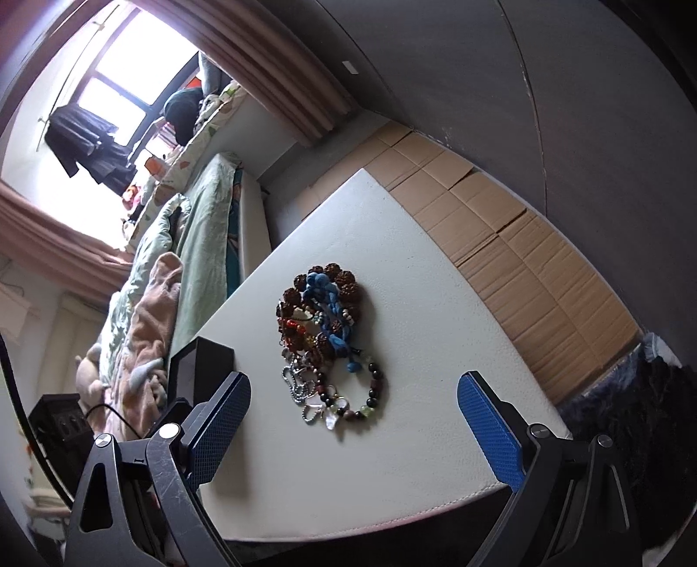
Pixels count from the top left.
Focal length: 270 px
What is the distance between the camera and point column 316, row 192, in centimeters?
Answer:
126.0 centimeters from the camera.
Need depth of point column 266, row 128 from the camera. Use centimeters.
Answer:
Looks like 137.7 centimeters.
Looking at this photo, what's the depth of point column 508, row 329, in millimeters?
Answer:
Around 542 millimeters.
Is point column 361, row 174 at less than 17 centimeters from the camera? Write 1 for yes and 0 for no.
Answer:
0
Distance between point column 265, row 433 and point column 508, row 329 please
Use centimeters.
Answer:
Estimated: 54.1 centimeters.
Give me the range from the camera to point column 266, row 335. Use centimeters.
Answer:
31.3 centimeters or so.
